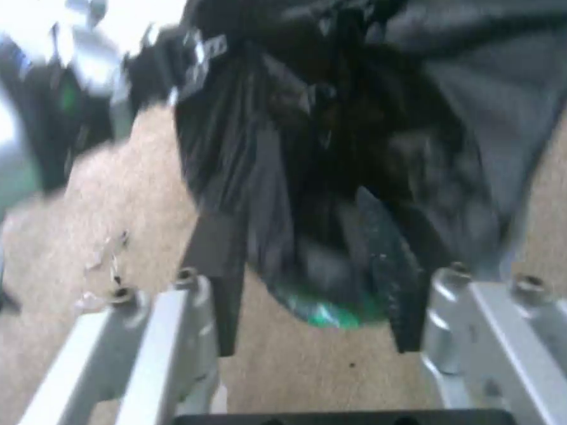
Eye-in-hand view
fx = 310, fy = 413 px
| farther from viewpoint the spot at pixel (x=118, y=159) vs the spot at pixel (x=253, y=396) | the spot at pixel (x=118, y=159) |
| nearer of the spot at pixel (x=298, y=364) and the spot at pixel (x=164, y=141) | the spot at pixel (x=298, y=364) |
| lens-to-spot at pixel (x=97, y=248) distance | 31.5 in |
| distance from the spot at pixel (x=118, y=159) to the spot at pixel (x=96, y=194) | 4.0 in |
